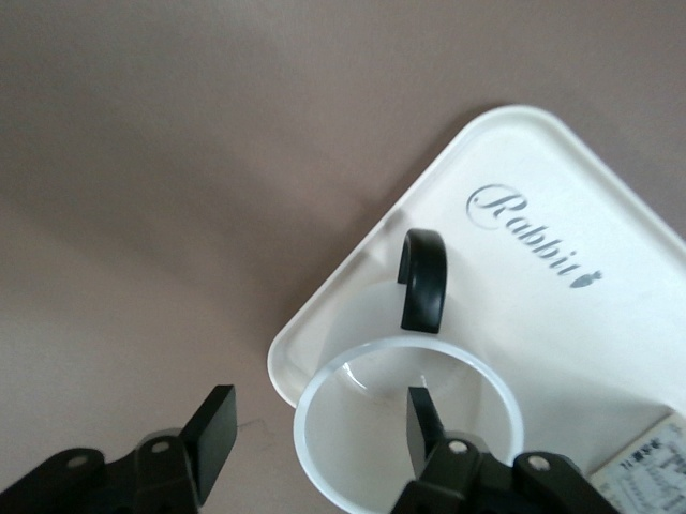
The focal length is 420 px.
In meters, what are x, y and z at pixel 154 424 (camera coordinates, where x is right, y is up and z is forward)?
(-0.136, -0.116, 0.293)

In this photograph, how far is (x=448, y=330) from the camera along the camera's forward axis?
182 millimetres

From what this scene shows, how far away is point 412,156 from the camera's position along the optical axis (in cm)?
22.6

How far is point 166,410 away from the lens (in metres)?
0.29

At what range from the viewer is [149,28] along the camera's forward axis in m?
0.22

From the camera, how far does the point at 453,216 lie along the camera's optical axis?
229 mm

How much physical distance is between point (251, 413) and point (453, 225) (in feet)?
0.60

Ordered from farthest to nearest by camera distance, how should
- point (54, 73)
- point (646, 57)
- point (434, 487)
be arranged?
point (54, 73) > point (646, 57) > point (434, 487)

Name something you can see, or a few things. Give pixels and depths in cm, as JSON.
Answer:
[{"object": "black handle", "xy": [424, 281], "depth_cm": 16.7}, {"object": "cup", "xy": [322, 428], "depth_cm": 20.6}, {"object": "tray", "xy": [537, 192], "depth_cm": 22.2}]

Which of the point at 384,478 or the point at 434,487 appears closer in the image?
the point at 434,487

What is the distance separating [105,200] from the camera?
24.8cm

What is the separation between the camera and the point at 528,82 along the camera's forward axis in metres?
0.21

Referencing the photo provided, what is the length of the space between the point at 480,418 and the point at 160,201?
21.8 cm

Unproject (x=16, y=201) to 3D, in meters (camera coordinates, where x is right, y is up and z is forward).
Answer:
(-0.203, 0.037, 0.253)

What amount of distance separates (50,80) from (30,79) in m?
0.01

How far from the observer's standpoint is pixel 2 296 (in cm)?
27.3

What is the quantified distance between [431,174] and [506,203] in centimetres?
4.4

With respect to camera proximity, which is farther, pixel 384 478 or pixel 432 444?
pixel 384 478
